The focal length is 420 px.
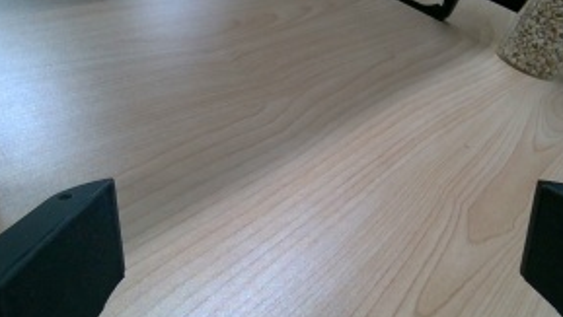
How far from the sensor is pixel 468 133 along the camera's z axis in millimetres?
321

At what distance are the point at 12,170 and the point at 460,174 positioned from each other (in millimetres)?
254

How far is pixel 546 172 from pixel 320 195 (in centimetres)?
18.7

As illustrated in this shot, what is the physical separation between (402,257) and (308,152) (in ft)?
0.27

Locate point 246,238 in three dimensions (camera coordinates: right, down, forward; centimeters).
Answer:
(-1.6, 3.7, 19.4)

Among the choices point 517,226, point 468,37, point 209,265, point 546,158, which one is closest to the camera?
point 209,265

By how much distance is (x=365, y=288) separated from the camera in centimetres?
18.8

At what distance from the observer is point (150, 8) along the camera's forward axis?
1.171 feet

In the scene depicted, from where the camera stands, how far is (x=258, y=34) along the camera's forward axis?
0.37 meters

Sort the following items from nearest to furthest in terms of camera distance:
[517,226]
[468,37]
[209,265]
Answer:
[209,265] → [517,226] → [468,37]

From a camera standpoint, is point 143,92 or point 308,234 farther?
point 143,92

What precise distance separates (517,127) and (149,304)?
1.050 ft

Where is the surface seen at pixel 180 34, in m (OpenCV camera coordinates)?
(-0.079, -0.097, 0.333)

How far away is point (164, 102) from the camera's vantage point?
0.26 meters

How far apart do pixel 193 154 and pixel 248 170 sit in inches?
1.21

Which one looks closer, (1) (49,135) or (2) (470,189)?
(1) (49,135)

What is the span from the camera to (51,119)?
225 millimetres

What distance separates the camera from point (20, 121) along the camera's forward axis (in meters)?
0.22

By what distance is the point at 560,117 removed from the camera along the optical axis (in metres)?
0.39

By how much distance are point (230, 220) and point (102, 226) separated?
117 mm

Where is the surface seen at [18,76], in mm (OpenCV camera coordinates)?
(-153, -48, 246)

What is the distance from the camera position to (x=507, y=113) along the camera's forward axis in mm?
364

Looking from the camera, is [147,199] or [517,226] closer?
[147,199]
